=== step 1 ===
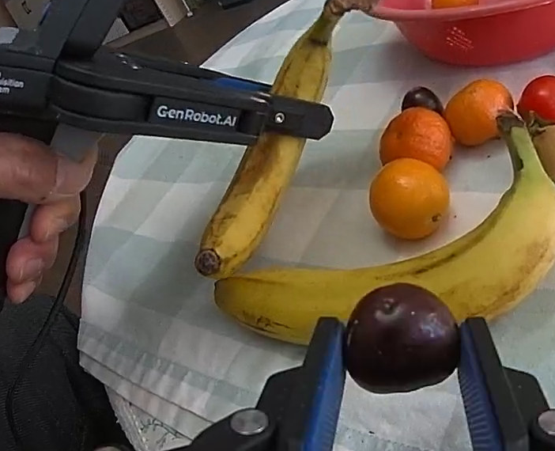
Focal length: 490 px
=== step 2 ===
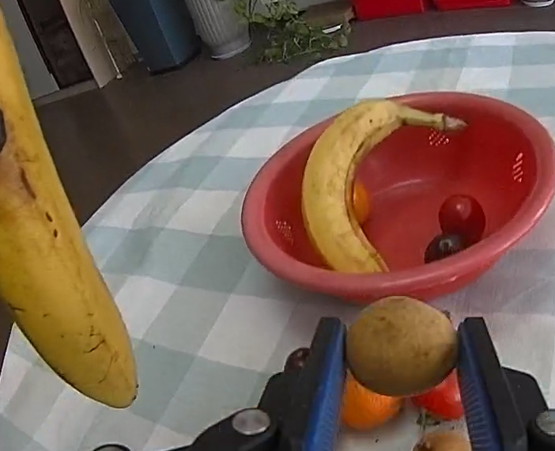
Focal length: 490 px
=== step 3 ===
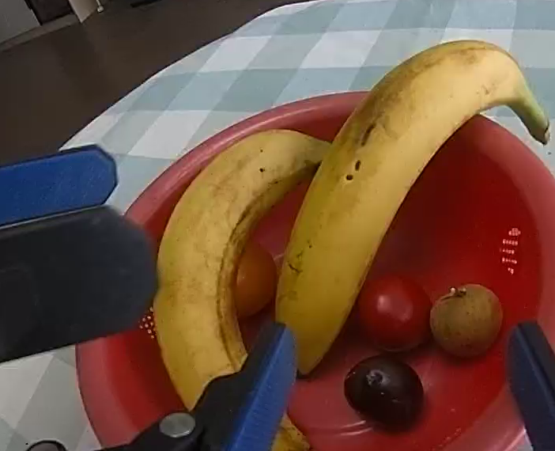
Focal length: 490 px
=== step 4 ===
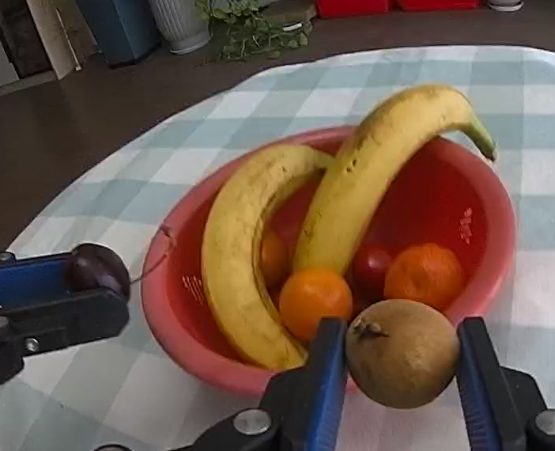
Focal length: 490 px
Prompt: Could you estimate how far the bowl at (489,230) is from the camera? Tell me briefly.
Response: Roughly 20.6 cm from the viewpoint.

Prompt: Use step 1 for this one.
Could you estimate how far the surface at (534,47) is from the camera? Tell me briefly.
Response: Close to 24.3 cm.

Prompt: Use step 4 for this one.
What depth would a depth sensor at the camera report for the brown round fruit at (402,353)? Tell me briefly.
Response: The brown round fruit at (402,353) sits about 9.8 cm away.

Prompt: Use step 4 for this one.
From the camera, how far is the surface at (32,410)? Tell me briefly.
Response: I'd estimate 28.2 cm.

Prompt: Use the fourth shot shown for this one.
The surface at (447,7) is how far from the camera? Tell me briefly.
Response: About 180.2 cm from the camera.

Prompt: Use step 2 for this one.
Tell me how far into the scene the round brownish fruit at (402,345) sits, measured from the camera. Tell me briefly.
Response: About 10.5 cm.

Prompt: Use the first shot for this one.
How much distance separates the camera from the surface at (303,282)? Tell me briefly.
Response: Roughly 19.5 cm from the viewpoint.

